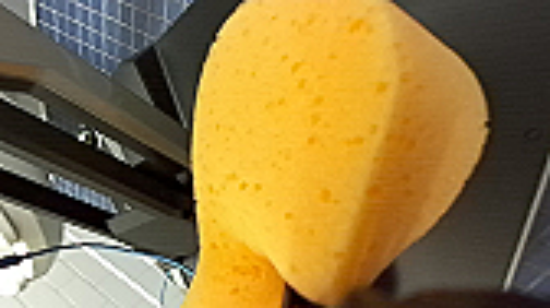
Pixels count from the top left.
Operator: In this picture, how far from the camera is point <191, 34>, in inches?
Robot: About 15.9 inches.
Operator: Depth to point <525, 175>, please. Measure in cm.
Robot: About 22.3 centimeters.
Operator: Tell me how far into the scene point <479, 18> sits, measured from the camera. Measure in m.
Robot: About 0.212 meters.
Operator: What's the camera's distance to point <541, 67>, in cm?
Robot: About 20.4 centimeters.
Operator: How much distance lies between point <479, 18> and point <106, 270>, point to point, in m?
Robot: About 1.188 meters.
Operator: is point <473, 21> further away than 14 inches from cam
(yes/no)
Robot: No.
